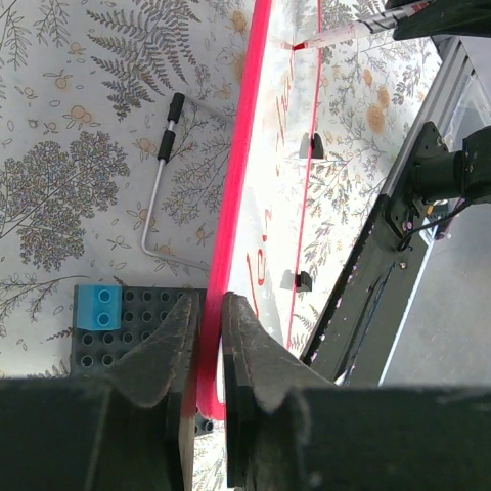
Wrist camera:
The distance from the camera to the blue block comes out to thirty-one centimetres.
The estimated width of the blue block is three centimetres.
